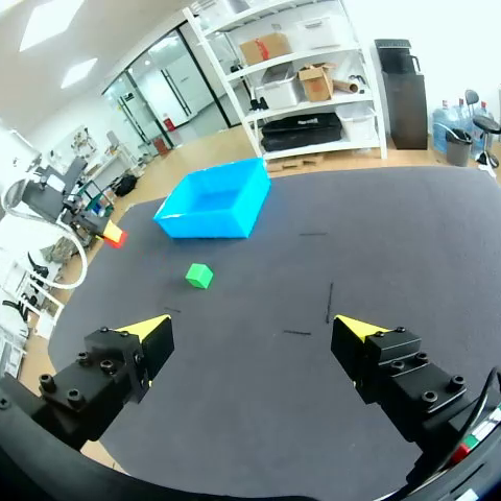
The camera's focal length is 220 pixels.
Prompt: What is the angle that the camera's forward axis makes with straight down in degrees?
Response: 46°

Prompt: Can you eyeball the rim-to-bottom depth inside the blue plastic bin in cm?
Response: 7.1 cm

